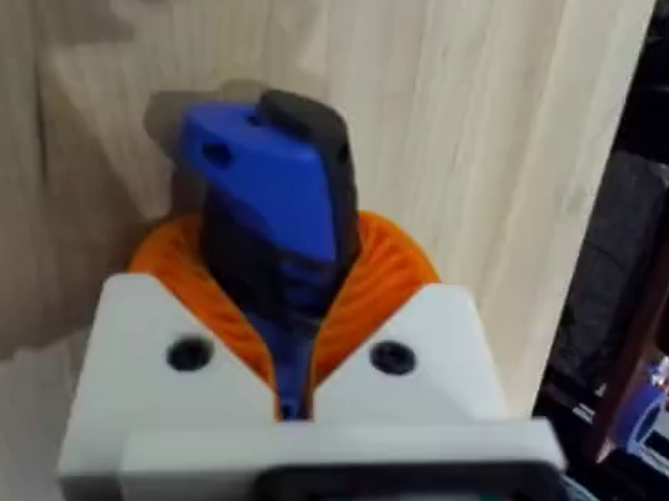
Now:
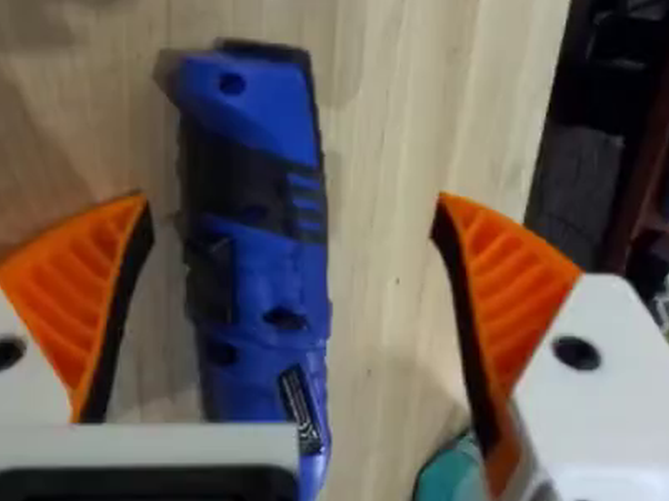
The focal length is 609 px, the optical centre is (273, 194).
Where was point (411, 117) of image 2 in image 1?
[485, 137]
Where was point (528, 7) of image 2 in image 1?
[607, 32]
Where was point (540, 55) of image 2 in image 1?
[613, 81]
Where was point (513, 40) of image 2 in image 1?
[589, 65]
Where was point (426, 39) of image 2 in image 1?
[507, 59]
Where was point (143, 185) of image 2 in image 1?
hidden
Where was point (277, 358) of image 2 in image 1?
hidden
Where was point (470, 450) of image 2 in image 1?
hidden
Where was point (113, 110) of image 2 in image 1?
hidden
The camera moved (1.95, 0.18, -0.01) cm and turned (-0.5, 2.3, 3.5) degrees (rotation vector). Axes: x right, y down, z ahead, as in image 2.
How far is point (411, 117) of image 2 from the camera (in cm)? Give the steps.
Match in image 1: (485, 137)
Lens distortion: small
Corrected for the turn = (485, 137) rotated by (0.5, -2.3, -3.5) degrees = (454, 120)
Shift in x = 454 - 411 = 43 px
Pixels from centre = 454 - 273 = 181 px
Depth = (focal length × move right - pixels from centre × move ahead) / shift = (609 × 1.95 - 181 × (-0.01)) / 43 = (1187.55 - (-1.81)) / 43 = 1189.36 / 43 = 27.7 cm
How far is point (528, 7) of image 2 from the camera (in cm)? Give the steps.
Match in image 1: (607, 32)
Lens distortion: small
Corrected for the turn = (607, 32) rotated by (0.5, -2.3, -3.5) degrees = (566, 11)
Shift in x = 566 - 528 = 38 px
Pixels from centre = 566 - 273 = 293 px
Depth = (focal length × move right - pixels from centre × move ahead) / shift = (609 × 1.95 - 293 × (-0.01)) / 38 = (1187.55 - (-2.93)) / 38 = 1190.48 / 38 = 31.3 cm
